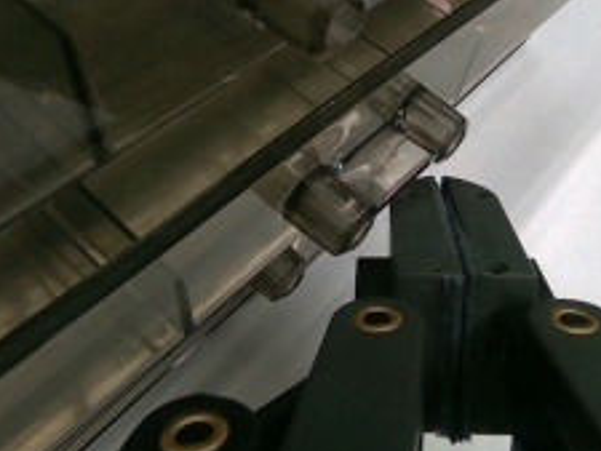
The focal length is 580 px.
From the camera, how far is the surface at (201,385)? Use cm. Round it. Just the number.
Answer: 12
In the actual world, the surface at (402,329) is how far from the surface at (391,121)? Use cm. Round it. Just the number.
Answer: 4
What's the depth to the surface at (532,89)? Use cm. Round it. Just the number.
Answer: 18
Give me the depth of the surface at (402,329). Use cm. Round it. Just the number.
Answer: 7
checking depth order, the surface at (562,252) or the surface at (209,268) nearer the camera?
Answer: surface at (209,268)
